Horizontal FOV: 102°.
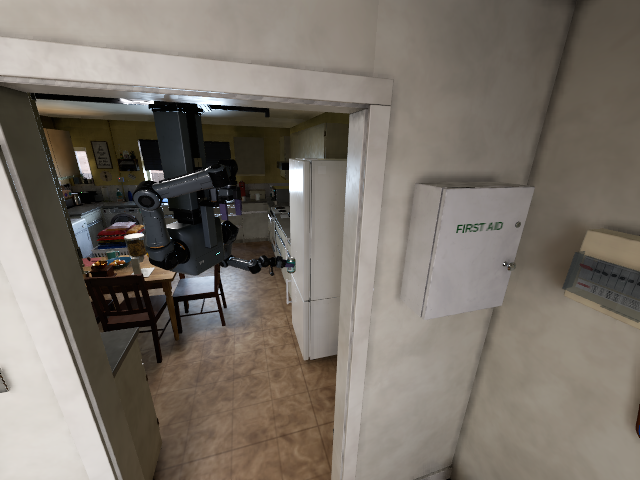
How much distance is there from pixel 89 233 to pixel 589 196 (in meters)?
5.88

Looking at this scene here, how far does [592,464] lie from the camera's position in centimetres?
90.9

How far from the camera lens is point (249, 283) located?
12.899 feet

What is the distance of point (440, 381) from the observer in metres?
1.30

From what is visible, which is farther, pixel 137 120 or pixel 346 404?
pixel 137 120

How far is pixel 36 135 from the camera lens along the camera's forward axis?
2.165 ft

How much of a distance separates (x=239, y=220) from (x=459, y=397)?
4920 mm

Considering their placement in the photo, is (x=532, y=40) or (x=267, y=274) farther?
(x=267, y=274)

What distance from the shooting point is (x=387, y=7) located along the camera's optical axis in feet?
2.31

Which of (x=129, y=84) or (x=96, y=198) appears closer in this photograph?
(x=129, y=84)

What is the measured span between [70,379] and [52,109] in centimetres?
469.1

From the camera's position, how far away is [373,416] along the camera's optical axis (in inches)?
48.52

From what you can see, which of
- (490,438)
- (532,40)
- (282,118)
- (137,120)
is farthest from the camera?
(137,120)

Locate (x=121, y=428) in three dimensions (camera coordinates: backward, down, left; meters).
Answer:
(-0.957, 0.697, 0.734)

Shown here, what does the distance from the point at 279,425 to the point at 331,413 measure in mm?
398

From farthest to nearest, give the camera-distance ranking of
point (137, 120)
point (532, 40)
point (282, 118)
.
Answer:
point (137, 120), point (282, 118), point (532, 40)

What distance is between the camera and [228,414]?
197.3 centimetres

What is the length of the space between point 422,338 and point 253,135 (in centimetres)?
544.7

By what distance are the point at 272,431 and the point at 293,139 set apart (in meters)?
3.48

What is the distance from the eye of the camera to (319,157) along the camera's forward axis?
266.0 centimetres

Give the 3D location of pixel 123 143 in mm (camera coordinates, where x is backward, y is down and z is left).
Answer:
(-4929, -1836, 3739)

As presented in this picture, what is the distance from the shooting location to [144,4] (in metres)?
0.57

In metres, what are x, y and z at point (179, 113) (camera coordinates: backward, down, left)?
(-1.192, -0.582, 0.647)
